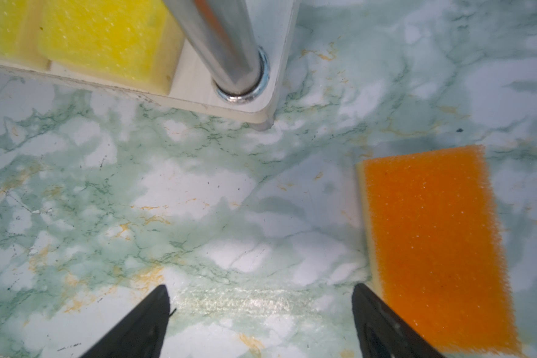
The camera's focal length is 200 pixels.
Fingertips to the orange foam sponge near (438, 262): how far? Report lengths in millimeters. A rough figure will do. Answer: approximately 114 millimetres
